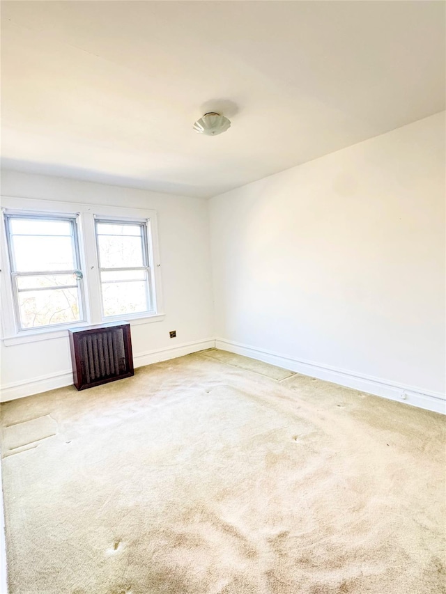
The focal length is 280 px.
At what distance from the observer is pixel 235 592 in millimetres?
1104

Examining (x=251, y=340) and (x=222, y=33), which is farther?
(x=251, y=340)

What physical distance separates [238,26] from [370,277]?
217cm

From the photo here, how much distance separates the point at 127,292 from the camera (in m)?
3.84

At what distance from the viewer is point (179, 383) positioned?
10.6 feet

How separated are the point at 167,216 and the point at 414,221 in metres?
2.98

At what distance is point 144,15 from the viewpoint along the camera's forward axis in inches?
47.3

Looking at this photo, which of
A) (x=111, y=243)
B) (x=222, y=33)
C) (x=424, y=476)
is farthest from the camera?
(x=111, y=243)

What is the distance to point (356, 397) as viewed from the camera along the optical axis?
105 inches

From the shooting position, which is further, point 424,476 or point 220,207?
point 220,207

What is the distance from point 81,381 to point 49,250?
5.01 feet

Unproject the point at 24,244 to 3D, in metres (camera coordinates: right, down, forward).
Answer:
(-2.16, -0.57, 3.08)

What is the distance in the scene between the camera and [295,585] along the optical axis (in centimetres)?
112

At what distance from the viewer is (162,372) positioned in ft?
11.8

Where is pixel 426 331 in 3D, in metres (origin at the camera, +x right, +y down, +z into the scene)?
(1.69, 0.28, 2.36)

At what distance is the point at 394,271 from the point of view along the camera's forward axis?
2494 mm

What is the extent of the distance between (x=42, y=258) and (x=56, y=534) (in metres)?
2.67

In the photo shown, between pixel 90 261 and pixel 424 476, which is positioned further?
pixel 90 261

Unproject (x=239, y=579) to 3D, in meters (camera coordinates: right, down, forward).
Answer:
(0.07, 1.15, 1.15)

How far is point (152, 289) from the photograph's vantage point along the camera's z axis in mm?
4000

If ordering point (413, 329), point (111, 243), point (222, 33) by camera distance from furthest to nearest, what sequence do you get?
point (111, 243)
point (413, 329)
point (222, 33)

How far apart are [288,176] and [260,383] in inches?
93.0

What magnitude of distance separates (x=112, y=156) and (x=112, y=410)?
7.82 feet
